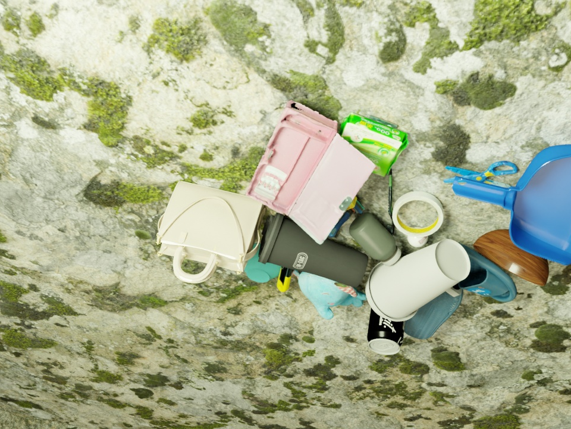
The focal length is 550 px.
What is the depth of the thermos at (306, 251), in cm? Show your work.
Opposite edges: (263, 235), (367, 263)
True size parallel to the image plane ≈ 21.9 cm
Apparent size = sqrt((367 - 263)^2 + (263 - 235)^2) = 108 px
Distance = focal length * true size / apparent size = 550 * 21.9 / 108 = 111.5 cm
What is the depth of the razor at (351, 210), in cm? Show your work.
Opposite edges: (357, 196), (328, 237)
True size parallel to the image plane ≈ 9.9 cm
Apparent size = sqrt((357 - 328)^2 + (237 - 196)^2) = 50 px
Distance = focal length * true size / apparent size = 550 * 9.9 / 50 = 108.9 cm
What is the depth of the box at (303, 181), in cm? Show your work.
Opposite edges: (336, 121), (274, 211)
True size parallel to the image plane ≈ 18.8 cm
Apparent size = sqrt((336 - 274)^2 + (211 - 121)^2) = 109 px
Distance = focal length * true size / apparent size = 550 * 18.8 / 109 = 94.9 cm
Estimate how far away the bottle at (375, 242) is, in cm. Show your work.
Opposite edges: (355, 217), (395, 262)
True size parallel to the image plane ≈ 11.7 cm
Apparent size = sqrt((395 - 355)^2 + (262 - 217)^2) = 60 px
Distance = focal length * true size / apparent size = 550 * 11.7 / 60 = 107.2 cm
